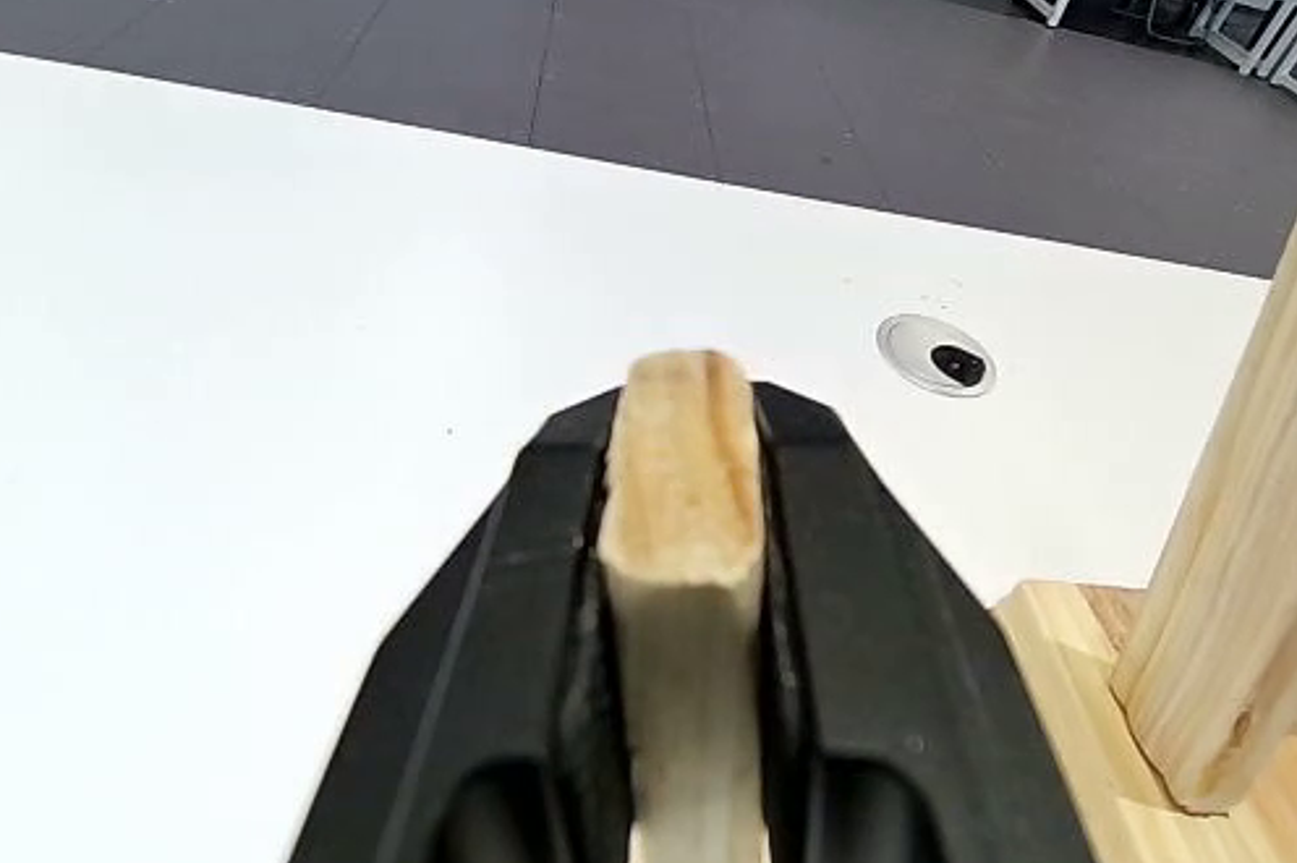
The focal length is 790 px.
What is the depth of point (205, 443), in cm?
25.0
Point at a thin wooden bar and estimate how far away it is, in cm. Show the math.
Location: (691, 516)
Edges: (621, 668), (754, 668)
Size in the image = 754 - 621 = 133 px
Actual size ≈ 1.1 cm
Distance = focal length × actual size / size in the image = 790 × 1.1 / 133 = 6.5 cm
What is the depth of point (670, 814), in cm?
7.4
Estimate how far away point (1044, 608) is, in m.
0.25
